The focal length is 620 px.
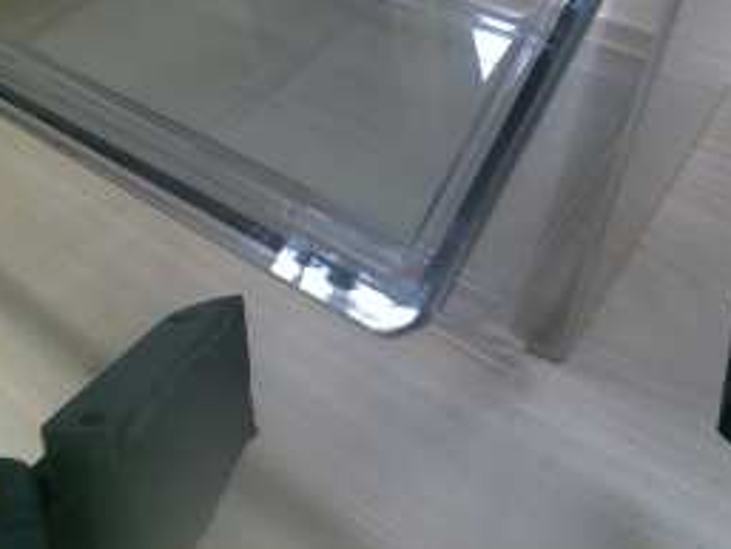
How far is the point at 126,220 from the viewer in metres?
0.21

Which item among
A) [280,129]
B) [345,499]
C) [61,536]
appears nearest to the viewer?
[61,536]

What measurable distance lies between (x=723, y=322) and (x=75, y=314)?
0.18m

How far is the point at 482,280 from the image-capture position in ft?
0.56

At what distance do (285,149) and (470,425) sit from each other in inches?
4.49

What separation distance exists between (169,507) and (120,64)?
0.727 ft

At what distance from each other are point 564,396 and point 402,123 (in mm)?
109

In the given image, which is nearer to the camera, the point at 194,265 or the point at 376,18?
the point at 194,265

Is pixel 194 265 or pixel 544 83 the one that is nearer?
pixel 544 83

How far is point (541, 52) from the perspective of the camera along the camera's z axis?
73 mm

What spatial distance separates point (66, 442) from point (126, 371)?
0.01 m

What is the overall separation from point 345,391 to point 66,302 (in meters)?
0.09

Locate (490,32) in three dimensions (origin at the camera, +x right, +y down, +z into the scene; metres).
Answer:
(0.048, -0.092, 0.232)

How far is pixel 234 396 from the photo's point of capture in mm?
92

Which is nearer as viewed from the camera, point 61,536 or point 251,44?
point 61,536

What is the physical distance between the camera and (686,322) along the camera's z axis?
0.503 feet

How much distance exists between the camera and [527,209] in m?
0.18

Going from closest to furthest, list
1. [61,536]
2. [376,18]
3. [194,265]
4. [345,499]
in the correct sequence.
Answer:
1. [61,536]
2. [345,499]
3. [194,265]
4. [376,18]

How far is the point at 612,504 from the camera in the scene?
5.16 inches

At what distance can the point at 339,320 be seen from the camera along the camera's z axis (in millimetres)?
171

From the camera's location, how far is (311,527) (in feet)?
0.46

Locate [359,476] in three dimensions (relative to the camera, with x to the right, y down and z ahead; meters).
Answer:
(-0.001, 0.047, 0.145)

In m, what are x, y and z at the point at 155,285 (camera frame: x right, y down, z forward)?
(-0.061, 0.003, 0.189)
